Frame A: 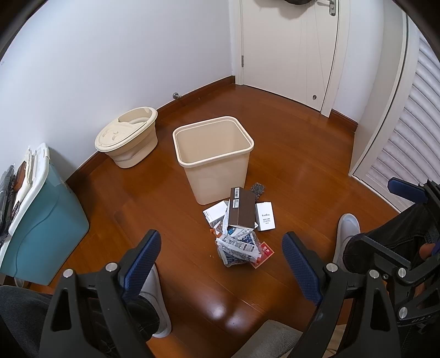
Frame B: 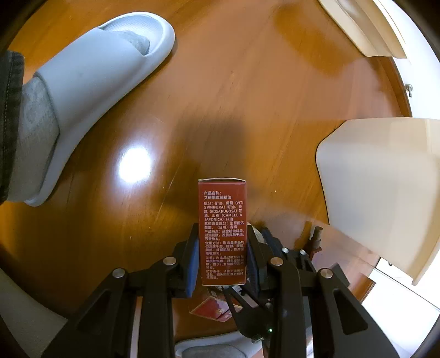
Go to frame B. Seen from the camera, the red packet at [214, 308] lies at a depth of 26.3 cm.
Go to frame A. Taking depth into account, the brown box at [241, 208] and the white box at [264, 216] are 8.9 cm apart.
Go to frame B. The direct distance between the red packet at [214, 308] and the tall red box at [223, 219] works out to 27.2 cm.
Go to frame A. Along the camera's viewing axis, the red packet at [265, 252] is 53.0 cm out.
